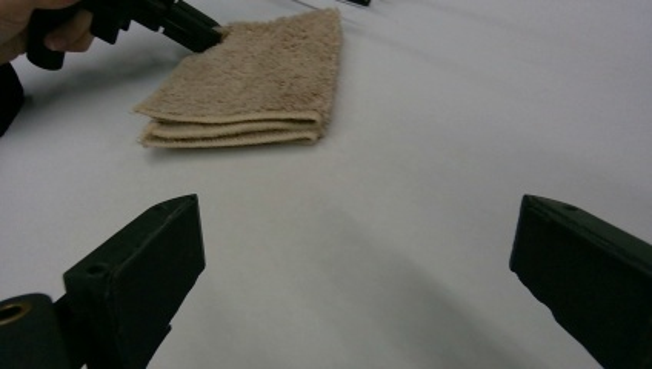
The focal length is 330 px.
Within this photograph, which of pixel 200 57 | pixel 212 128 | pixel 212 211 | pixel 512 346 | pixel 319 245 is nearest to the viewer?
pixel 512 346

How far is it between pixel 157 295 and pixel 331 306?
0.086 m

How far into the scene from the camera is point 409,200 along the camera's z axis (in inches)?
6.62

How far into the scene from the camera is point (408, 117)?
203 millimetres

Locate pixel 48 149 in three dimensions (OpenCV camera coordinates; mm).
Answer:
(-205, -26, 245)

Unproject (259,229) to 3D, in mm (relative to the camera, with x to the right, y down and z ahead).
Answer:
(-34, 23, 172)

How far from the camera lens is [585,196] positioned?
15.3 centimetres

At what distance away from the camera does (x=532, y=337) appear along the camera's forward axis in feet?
0.405

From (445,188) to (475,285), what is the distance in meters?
0.051

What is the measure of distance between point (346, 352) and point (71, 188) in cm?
20.3

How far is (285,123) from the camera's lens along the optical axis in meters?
0.198

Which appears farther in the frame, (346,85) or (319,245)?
(346,85)

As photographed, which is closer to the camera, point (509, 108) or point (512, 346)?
point (512, 346)

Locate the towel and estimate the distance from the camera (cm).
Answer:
[254,79], 22.4 cm

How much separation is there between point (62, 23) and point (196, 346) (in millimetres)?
257

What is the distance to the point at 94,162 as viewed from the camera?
0.227 m

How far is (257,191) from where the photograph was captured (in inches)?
7.39

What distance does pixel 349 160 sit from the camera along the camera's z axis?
0.191 metres
